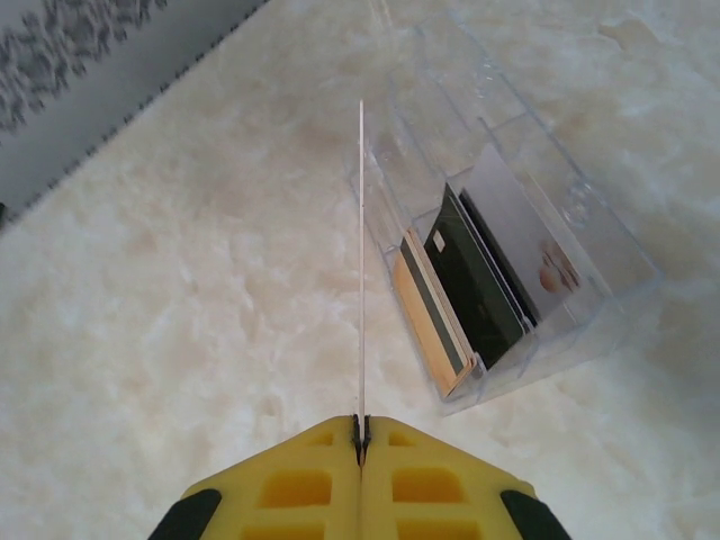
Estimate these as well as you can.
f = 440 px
Q: the depth at pixel (x=371, y=199)?
Options: 49 centimetres | 102 centimetres | 34 centimetres | 71 centimetres
A: 34 centimetres
Q: Estimate the camera's range to pixel (x=205, y=386).
Options: 31 centimetres | 52 centimetres
A: 31 centimetres
Q: Any idea how far pixel (x=371, y=199) is from pixel (x=540, y=494)?
Options: 22 centimetres | 43 centimetres
A: 22 centimetres
